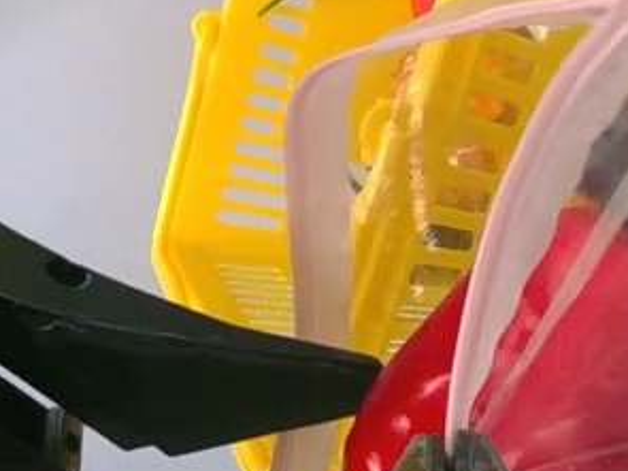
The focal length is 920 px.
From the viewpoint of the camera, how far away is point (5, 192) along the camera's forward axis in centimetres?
78.0

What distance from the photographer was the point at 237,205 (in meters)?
0.617

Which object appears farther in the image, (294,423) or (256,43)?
(256,43)

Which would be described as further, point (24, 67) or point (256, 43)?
point (24, 67)

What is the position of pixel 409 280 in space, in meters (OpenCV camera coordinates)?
(0.034, 0.016, 0.332)

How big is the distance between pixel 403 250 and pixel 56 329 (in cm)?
15.1

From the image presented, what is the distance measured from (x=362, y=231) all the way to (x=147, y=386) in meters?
0.117

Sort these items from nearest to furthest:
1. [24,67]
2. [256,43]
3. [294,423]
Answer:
[294,423] < [256,43] < [24,67]

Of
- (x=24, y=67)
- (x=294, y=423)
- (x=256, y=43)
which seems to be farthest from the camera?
(x=24, y=67)

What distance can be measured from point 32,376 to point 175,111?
0.587 meters

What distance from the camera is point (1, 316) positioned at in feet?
0.650

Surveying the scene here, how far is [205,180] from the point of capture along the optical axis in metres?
0.607

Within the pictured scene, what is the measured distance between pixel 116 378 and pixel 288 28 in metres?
0.409

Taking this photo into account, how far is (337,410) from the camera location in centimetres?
23.1

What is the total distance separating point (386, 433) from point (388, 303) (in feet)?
0.489

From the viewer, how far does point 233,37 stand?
0.585 metres

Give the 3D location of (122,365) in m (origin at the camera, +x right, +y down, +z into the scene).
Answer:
(-0.042, 0.029, 0.211)

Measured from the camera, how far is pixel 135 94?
2.543ft

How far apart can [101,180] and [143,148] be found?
0.043 metres

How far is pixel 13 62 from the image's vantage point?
0.756 meters

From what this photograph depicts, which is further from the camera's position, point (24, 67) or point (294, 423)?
point (24, 67)

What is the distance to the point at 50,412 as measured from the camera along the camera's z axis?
242 millimetres

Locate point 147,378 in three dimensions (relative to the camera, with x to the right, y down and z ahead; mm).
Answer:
(-38, 33, 215)
